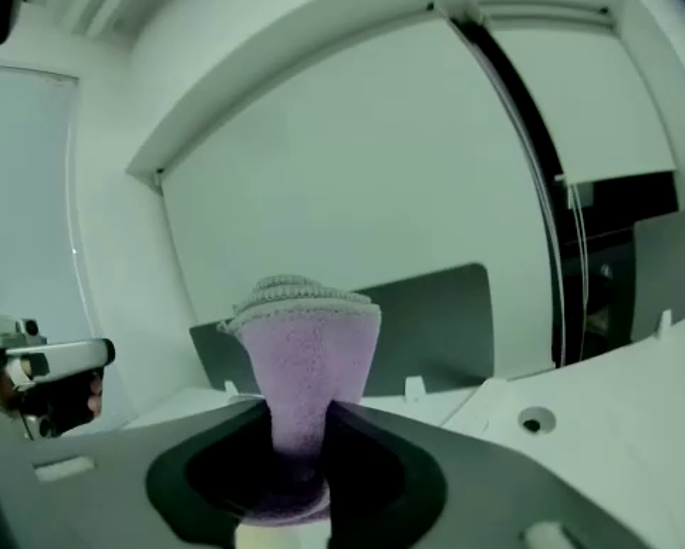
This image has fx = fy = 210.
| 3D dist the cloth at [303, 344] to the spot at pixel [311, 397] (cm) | 2.3 |
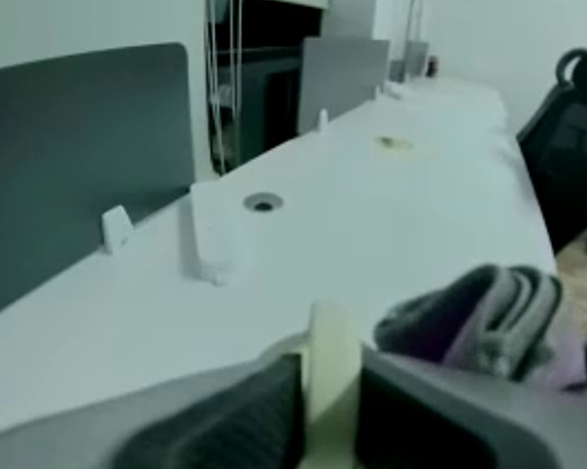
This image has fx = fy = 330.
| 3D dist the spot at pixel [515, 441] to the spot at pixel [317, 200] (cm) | 53.7 |
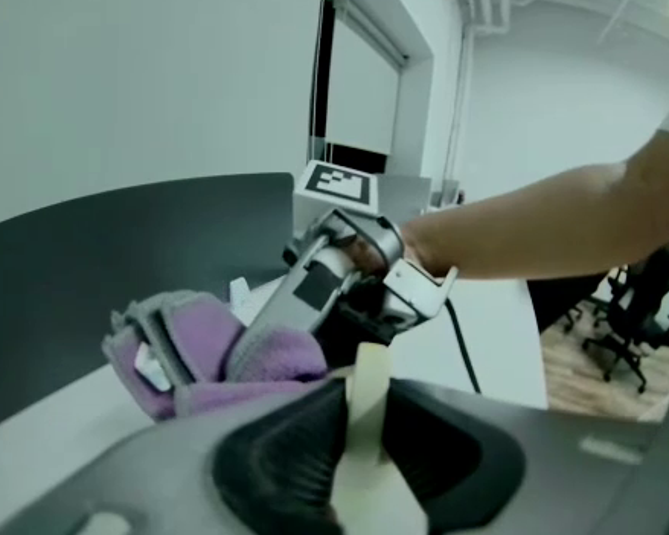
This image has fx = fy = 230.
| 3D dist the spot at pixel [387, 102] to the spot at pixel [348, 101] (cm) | 43.3 |
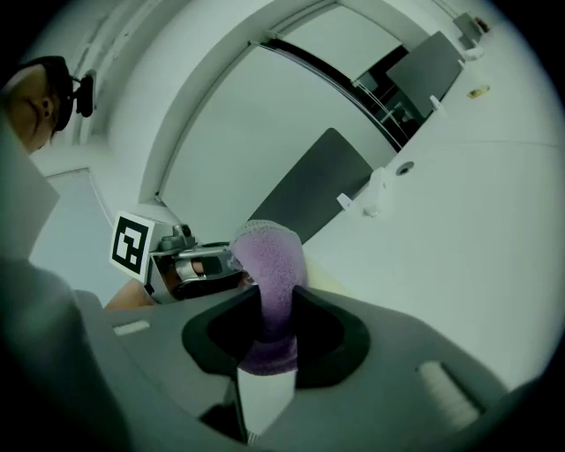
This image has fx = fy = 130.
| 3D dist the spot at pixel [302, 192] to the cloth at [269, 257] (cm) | 43.2 |
